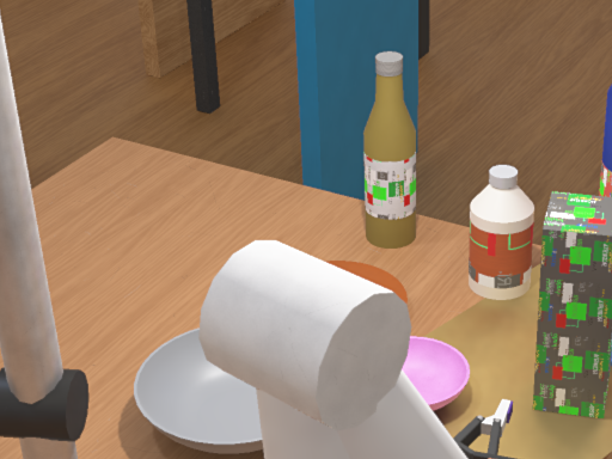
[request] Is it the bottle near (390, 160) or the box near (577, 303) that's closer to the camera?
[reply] the box
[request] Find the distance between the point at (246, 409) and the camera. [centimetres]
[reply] 131 cm
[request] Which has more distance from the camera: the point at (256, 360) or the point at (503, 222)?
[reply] the point at (503, 222)
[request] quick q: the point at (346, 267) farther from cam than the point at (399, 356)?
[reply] yes
